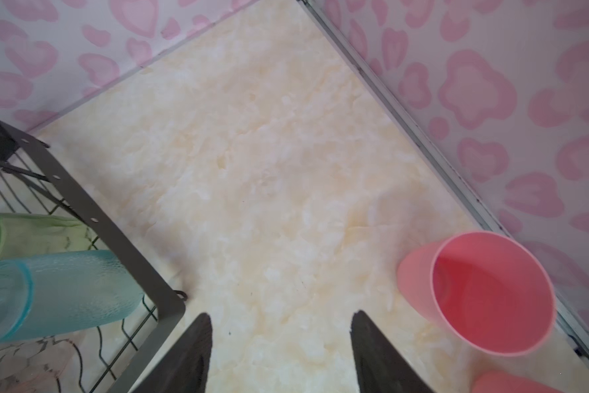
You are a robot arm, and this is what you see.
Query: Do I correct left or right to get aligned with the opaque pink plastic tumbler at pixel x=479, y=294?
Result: right
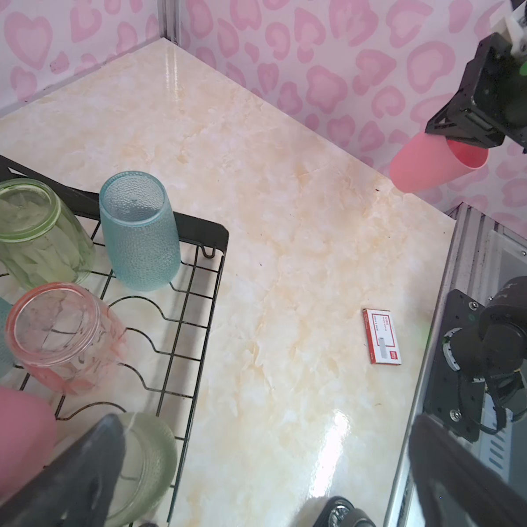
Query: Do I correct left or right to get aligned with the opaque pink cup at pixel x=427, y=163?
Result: right
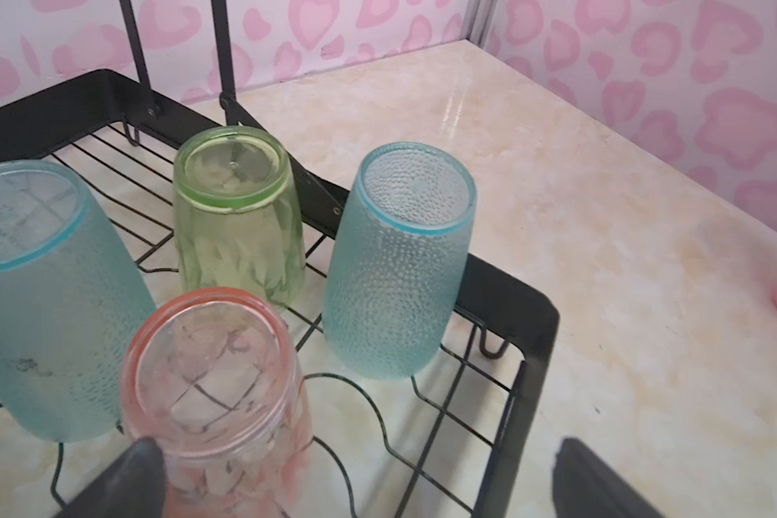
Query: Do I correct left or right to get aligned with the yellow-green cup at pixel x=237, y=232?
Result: left
